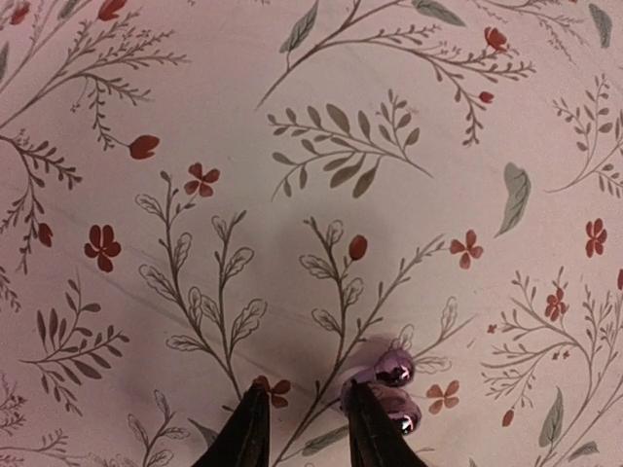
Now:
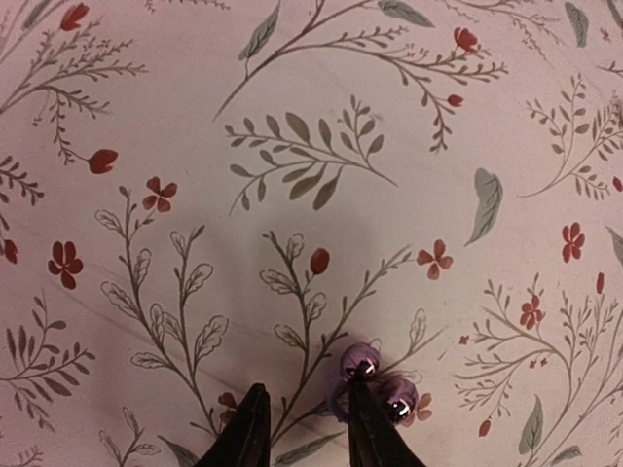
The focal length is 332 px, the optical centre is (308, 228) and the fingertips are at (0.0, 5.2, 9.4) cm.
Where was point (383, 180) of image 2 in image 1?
[419, 171]
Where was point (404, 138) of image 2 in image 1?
[439, 132]
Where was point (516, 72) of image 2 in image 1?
[543, 71]
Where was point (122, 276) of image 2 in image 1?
[161, 259]
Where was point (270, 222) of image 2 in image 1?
[311, 208]
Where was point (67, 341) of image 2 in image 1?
[101, 323]
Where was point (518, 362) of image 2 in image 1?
[542, 353]
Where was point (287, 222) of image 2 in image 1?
[327, 209]
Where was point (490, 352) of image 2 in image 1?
[515, 342]
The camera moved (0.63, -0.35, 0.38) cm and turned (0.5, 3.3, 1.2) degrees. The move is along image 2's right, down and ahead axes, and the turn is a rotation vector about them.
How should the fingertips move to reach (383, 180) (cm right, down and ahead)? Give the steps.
Same point in image 1: (419, 171)
Lens distortion: too large to triangulate
Depth ≈ 10.4 cm
Right of the camera = (x - centre x) · depth / focal length = (383 - 308) · 10.4 / 332 = 2.3 cm
Down from the camera = (y - centre y) · depth / focal length = (180 - 228) · 10.4 / 332 = -1.5 cm
From the fingertips = (right, down, depth) - fingertips = (2.3, -1.5, 10.4) - (0.0, 5.2, 9.4) = (2.3, -6.7, 1.0) cm
Would the fingertips close on that exact spot? no
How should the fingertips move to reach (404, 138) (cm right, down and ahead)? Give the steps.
Same point in image 1: (439, 132)
Lens distortion: too large to triangulate
Depth ≈ 10.5 cm
Right of the camera ≈ 3.2 cm
Down from the camera ≈ -3.0 cm
From the fingertips = (right, down, depth) - fingertips = (3.2, -3.0, 10.5) - (0.0, 5.2, 9.4) = (3.2, -8.2, 1.1) cm
Would the fingertips close on that exact spot? no
